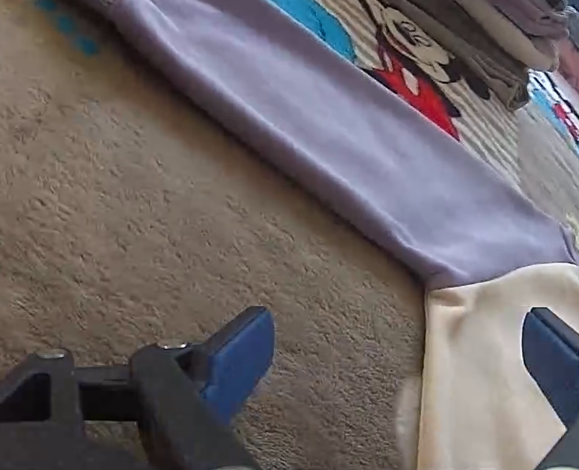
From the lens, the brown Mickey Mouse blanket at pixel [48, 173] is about 6.2 inches away.
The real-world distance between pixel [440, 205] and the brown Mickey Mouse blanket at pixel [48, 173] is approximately 8.3 inches.
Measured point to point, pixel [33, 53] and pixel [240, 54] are 4.4 inches apart.
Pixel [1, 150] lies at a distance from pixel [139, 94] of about 2.6 inches.
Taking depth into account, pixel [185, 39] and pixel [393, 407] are 6.8 inches apart.
